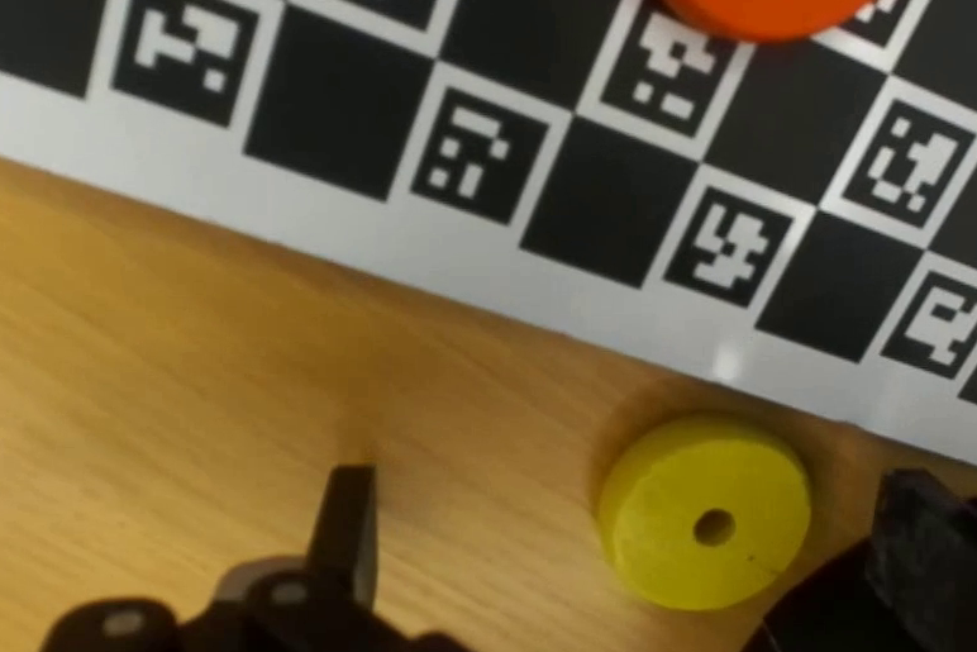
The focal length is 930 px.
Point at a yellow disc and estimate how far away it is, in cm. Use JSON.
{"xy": [705, 491], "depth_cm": 15.7}
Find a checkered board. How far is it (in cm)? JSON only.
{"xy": [890, 219], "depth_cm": 13.7}
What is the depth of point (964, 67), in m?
0.129
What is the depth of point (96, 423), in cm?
15.6
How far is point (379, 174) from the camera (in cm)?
12.4
